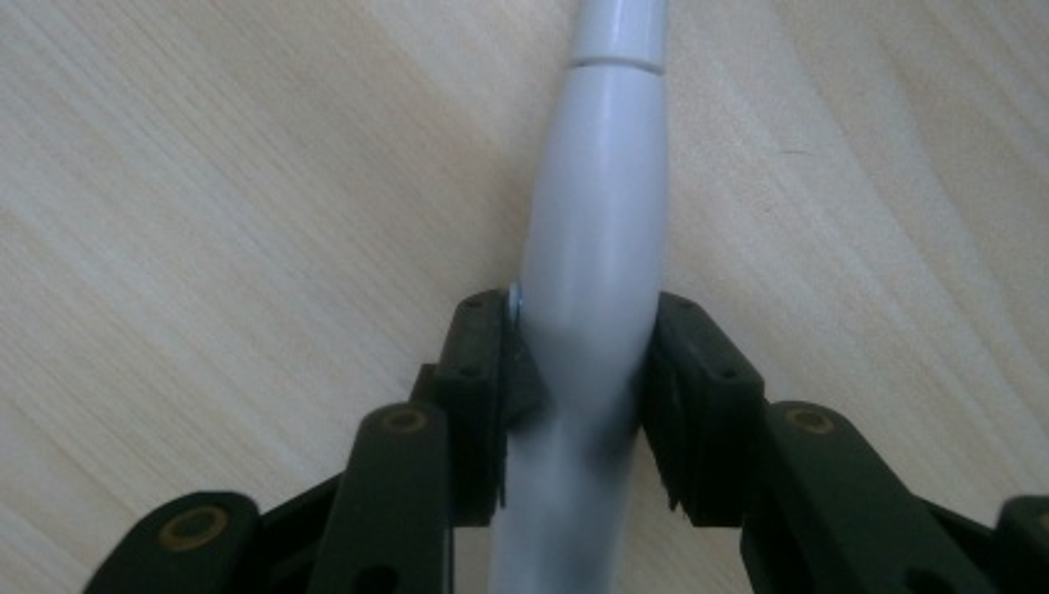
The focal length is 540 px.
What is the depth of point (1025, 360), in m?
0.113
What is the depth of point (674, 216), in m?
0.108
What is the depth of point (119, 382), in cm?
12.2
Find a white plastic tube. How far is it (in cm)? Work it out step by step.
Location: (592, 273)
Edges: (524, 290), (657, 305)
Span in pixels = √((657 - 524)² + (305 - 290)²) = 134 px
Actual span ≈ 2.1 cm
Distance = focal length · actual span / span in pixels = 540 · 2.1 / 134 = 8.5 cm
